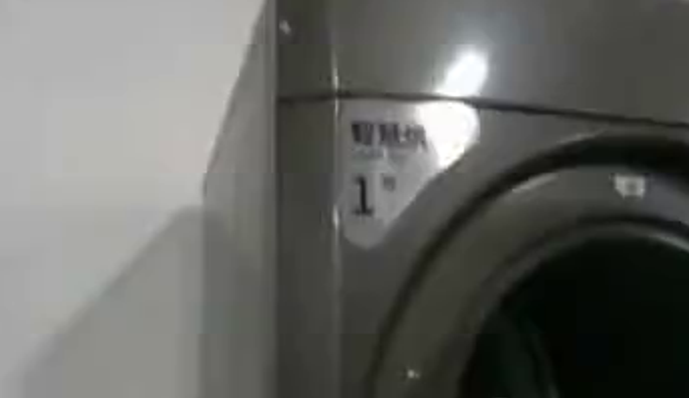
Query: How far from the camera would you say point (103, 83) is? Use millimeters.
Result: 1416 mm or so.
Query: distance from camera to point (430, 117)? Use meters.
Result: Roughly 0.58 m from the viewpoint.
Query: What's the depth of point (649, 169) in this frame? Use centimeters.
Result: 63 cm from the camera.
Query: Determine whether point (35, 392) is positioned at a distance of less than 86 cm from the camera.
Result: No
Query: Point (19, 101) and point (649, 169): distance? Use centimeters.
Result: Straight line: 121 cm.
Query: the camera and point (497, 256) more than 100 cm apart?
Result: No
